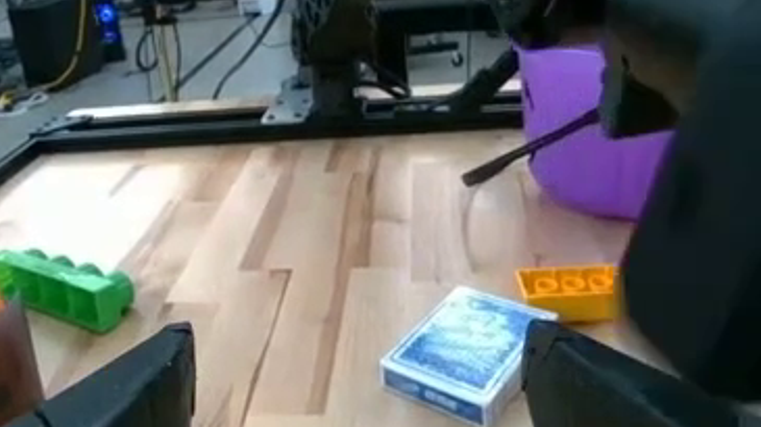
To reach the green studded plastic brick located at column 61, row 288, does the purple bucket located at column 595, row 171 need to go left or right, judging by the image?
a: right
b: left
b
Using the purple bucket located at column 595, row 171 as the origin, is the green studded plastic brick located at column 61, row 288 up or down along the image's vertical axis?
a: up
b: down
b
